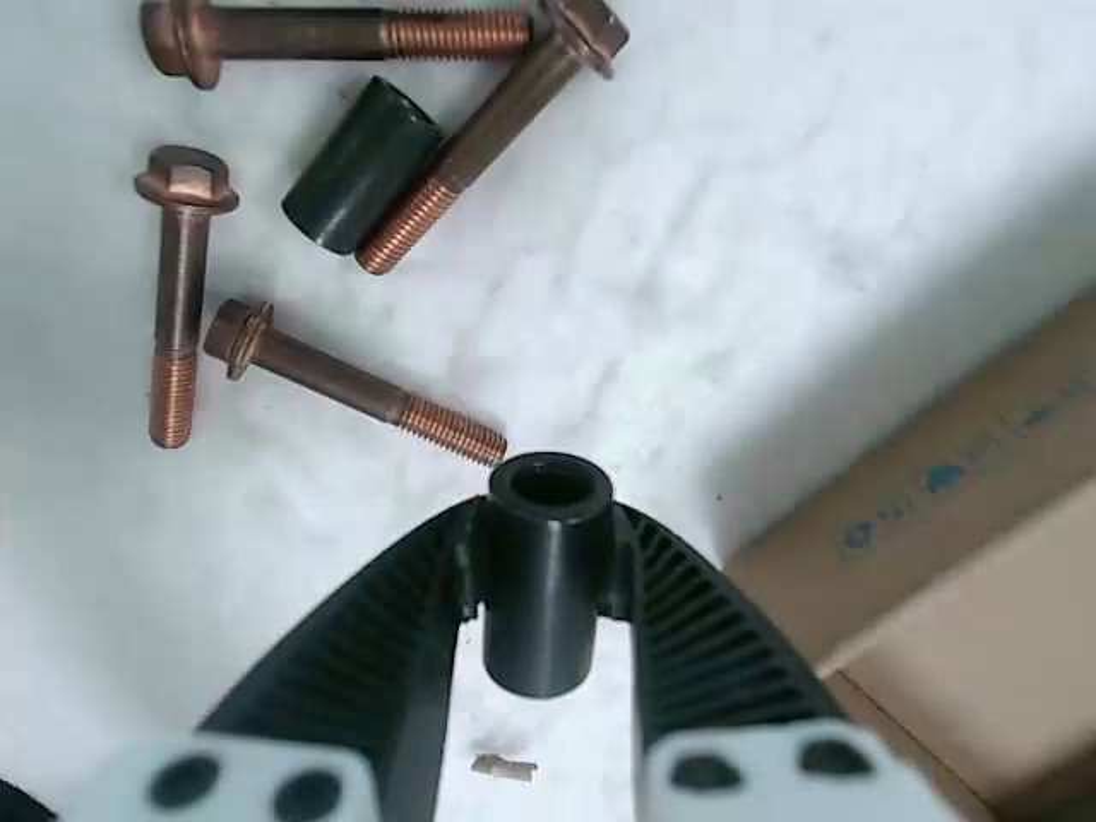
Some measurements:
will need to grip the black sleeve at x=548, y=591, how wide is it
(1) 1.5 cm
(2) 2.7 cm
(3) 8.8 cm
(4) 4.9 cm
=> 2
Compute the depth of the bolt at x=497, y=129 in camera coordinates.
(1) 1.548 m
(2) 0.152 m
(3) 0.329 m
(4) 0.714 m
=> 2
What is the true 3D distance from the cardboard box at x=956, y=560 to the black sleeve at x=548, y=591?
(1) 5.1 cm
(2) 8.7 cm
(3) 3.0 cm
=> 2
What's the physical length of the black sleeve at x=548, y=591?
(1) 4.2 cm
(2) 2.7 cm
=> 1
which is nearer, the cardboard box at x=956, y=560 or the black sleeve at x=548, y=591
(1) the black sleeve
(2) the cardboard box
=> 1
